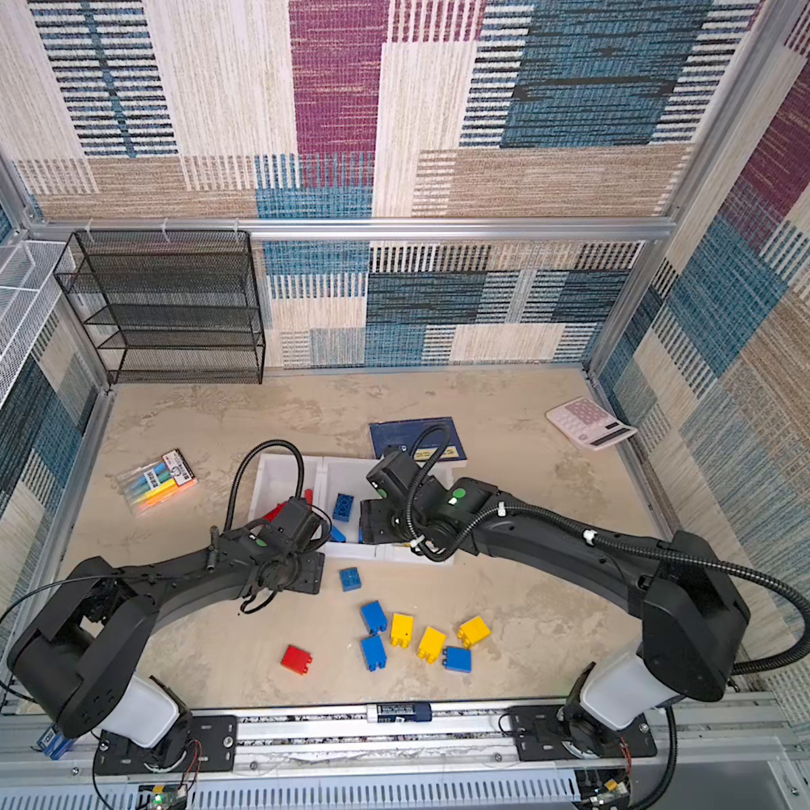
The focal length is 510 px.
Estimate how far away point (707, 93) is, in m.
0.810
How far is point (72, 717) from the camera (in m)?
0.424
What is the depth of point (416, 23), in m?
0.724
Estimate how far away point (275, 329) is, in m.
1.163
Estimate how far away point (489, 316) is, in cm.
116.4
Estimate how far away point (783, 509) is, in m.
0.754
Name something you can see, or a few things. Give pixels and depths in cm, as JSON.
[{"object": "yellow lego brick", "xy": [432, 643], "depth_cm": 81.5}, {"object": "blue small lego brick", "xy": [350, 578], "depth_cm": 89.3}, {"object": "aluminium front rail", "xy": [267, 742], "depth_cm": 76.5}, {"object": "blue lego brick", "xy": [372, 613], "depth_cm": 84.9}, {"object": "black wire shelf rack", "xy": [152, 305], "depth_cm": 111.2}, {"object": "blue lego brick", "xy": [375, 657], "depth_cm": 80.4}]
